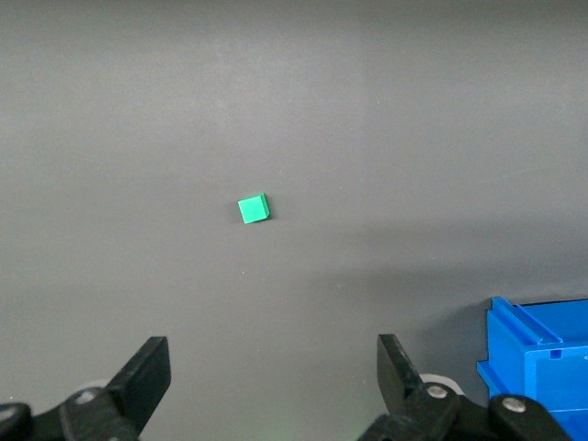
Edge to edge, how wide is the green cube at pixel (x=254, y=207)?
Close to 0.041 m.

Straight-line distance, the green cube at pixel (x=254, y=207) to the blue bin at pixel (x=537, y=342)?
My estimate is 0.420 m.

